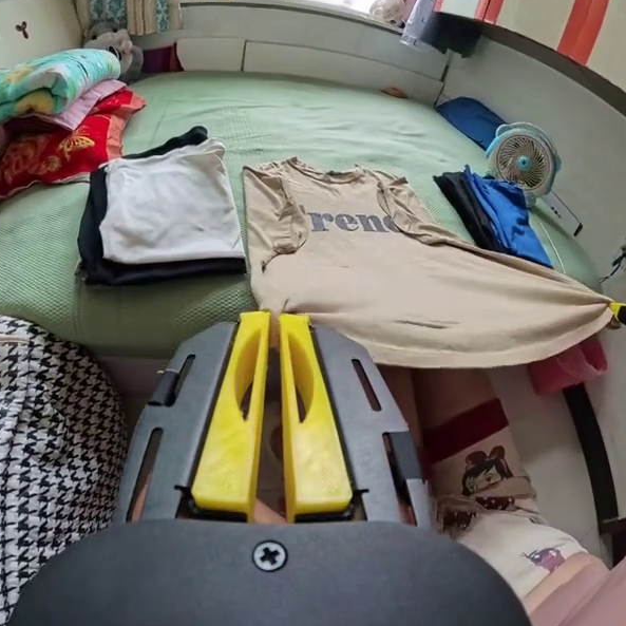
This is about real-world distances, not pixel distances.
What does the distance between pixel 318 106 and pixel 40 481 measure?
1579 mm

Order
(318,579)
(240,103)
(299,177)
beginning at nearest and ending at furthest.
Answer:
(318,579) → (299,177) → (240,103)

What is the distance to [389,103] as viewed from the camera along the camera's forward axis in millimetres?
1499

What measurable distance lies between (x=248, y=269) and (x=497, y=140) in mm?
1173

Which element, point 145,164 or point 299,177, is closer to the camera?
point 145,164

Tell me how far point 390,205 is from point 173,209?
551 mm

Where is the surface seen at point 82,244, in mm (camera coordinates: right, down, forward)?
(-385, -124, 400)

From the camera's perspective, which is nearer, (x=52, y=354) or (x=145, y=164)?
(x=52, y=354)

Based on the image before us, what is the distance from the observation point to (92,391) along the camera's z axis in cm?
50.7

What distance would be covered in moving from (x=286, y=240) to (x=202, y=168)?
247mm

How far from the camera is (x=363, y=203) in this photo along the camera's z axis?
0.756 m

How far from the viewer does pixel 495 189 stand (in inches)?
32.19

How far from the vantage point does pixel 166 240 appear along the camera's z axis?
482 mm

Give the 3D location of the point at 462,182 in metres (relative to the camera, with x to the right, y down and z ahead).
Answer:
(0.464, -0.398, 0.807)

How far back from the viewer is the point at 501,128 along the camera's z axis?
967mm

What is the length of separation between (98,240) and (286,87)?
1.423 m

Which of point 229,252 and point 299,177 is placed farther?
point 299,177

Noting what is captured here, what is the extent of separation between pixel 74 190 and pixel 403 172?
3.210 ft

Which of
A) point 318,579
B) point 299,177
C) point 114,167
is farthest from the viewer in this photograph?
point 299,177

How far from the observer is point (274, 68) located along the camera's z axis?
57.74 inches

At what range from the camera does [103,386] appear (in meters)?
0.541

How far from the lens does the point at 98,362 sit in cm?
53.1

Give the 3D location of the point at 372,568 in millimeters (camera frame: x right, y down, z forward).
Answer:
(13, 49, 44)
